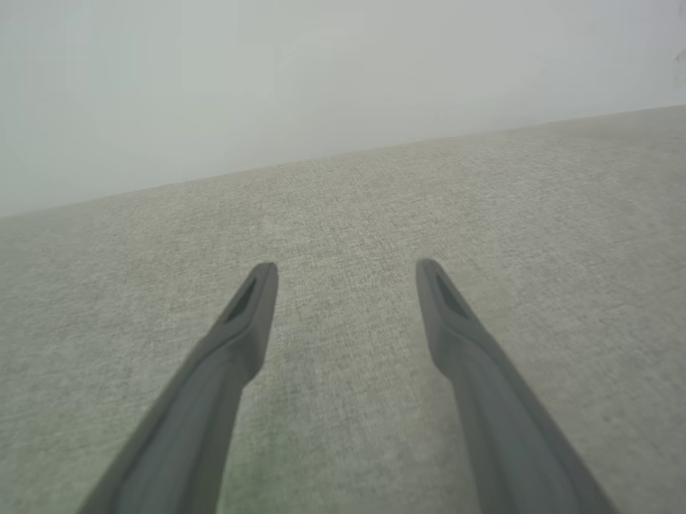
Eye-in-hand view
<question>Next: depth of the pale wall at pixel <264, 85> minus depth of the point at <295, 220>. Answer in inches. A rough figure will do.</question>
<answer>8</answer>
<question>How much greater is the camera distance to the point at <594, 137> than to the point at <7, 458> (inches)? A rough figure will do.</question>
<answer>7</answer>
